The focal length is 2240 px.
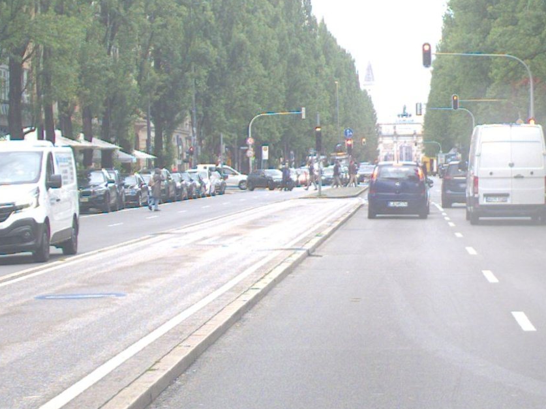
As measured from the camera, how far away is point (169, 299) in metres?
23.3

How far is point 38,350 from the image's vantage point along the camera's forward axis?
55.6ft

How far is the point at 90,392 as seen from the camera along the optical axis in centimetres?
1384

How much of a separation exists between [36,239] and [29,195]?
2.40ft

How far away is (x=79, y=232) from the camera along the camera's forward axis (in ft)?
125

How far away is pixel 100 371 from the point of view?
15.3 meters

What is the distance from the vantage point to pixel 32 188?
37.0 m

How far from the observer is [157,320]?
2006cm

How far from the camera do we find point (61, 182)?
3734 centimetres

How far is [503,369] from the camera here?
1635 cm

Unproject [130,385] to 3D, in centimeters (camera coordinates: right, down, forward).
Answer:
(-91, 115, 1431)

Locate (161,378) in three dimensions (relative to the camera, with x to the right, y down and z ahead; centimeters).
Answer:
(-74, 114, 1482)

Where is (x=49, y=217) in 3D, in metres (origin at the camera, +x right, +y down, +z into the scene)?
(-3.65, 0.21, 36.86)
